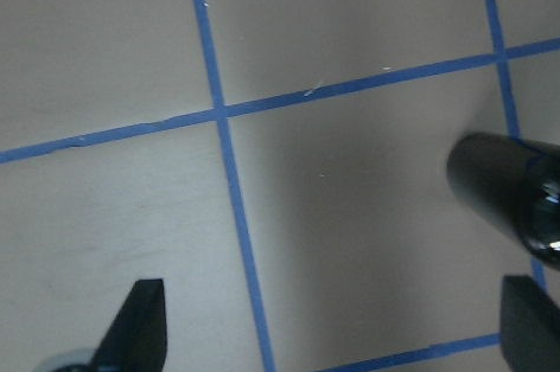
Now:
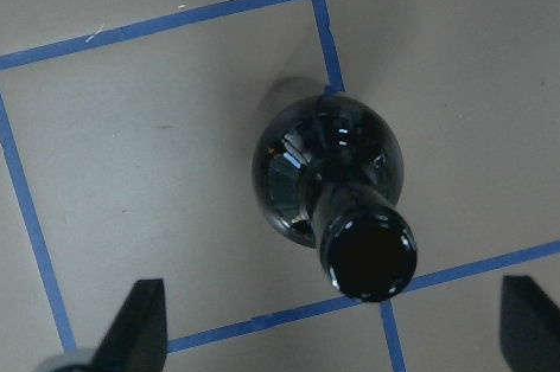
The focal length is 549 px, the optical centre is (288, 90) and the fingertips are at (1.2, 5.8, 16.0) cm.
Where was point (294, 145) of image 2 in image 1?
[556, 190]
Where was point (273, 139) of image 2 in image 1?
[529, 186]
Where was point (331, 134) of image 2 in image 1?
out of view
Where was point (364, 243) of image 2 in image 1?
out of view
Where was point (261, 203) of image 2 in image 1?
[511, 231]
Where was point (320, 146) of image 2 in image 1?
out of view
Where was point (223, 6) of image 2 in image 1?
[422, 69]
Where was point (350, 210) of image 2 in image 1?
out of view
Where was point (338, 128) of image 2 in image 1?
out of view
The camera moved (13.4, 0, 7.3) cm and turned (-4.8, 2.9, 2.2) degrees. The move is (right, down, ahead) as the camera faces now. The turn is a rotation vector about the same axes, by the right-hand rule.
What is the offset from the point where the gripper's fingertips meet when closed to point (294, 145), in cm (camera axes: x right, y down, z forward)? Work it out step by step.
Match in image 1: (556, 190)
Lens distortion: small
Corrected for the turn = (556, 190) rotated by (4.8, -2.9, -2.2) degrees = (522, 132)
Shift in x = 522 − 294 = 228 px
Pixels from centre = 522 − 288 = 234 px
Depth = (focal length × move right − pixels from centre × move ahead) / shift = (549 × 13.4 − 234 × 7.3) / 228 = (7356.6 − 1708.2) / 228 = 5648.4 / 228 = 24.8 cm
Right of the camera = (x − centre x) × depth / focal length = (294 − 288) × 24.8 / 549 = 0.3 cm
Down from the camera = (y − centre y) × depth / focal length = (145 − 90) × 24.8 / 549 = 2.5 cm
Offset = (right, down, depth) − fingertips = (0.3, 2.5, 24.8) − (1.2, 5.8, 16.0) = (-0.9, -3.3, 8.8) cm
Would the fingertips close on that exact spot? no
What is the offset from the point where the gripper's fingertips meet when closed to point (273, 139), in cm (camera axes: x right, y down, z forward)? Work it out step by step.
Match in image 1: (529, 186)
Lens distortion: small
Corrected for the turn = (529, 186) rotated by (4.8, -2.9, -2.2) degrees = (497, 129)
Shift in x = 497 − 273 = 224 px
Pixels from centre = 497 − 288 = 209 px
Depth = (focal length × move right − pixels from centre × move ahead) / shift = (549 × 13.4 − 209 × 7.3) / 224 = (7356.6 − 1525.7) / 224 = 5830.9 / 224 = 26.0 cm
Right of the camera = (x − centre x) × depth / focal length = (273 − 288) × 26.0 / 549 = -0.7 cm
Down from the camera = (y − centre y) × depth / focal length = (139 − 90) × 26.0 / 549 = 2.3 cm
Offset = (right, down, depth) − fingertips = (-0.7, 2.3, 26.0) − (1.2, 5.8, 16.0) = (-1.9, -3.5, 10.0) cm
Would the fingertips close on that exact spot? no
